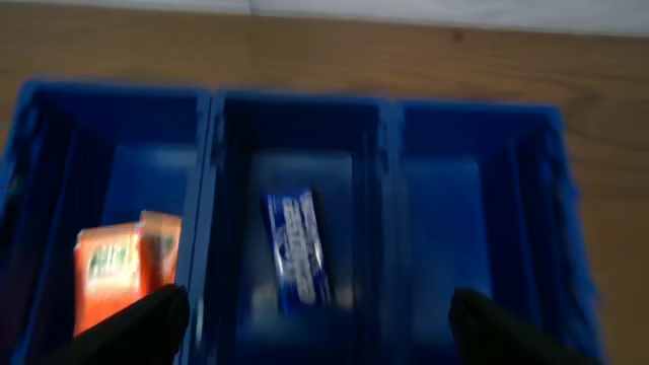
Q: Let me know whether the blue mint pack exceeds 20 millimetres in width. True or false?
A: True
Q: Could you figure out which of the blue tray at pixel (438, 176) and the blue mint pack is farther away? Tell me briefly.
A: Probably the blue tray.
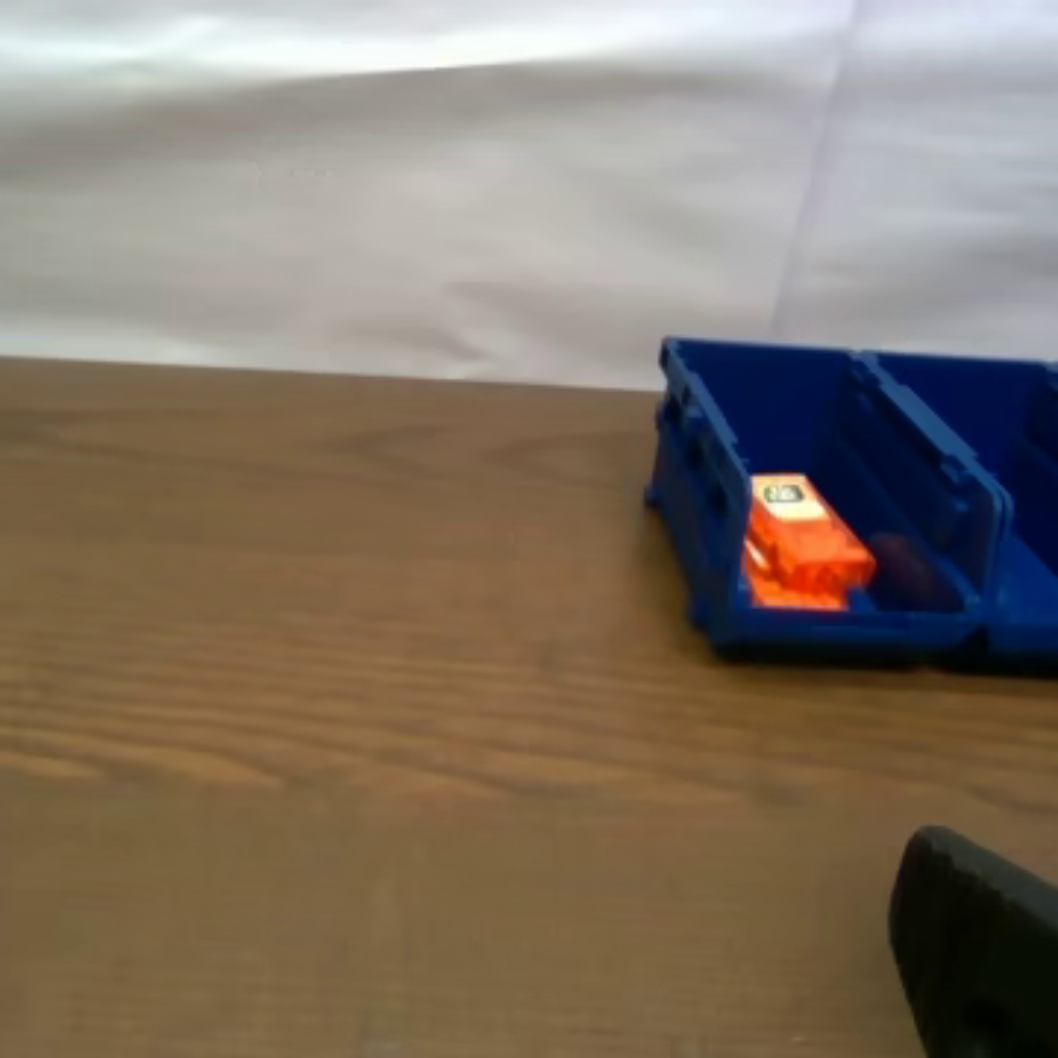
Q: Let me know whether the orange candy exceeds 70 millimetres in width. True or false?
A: False
